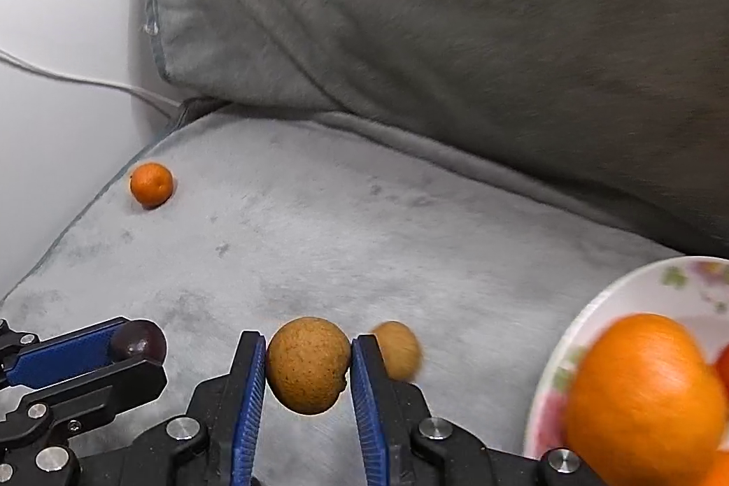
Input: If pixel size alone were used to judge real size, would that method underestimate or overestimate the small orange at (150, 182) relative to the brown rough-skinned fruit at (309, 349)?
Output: Underestimate
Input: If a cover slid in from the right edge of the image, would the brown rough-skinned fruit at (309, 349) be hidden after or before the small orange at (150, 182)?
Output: Before
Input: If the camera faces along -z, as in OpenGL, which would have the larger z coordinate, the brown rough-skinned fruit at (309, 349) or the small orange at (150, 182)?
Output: The brown rough-skinned fruit
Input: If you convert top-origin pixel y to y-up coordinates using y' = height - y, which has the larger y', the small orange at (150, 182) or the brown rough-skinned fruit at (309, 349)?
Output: The small orange
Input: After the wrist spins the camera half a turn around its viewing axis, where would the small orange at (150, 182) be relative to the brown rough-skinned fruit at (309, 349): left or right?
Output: Right
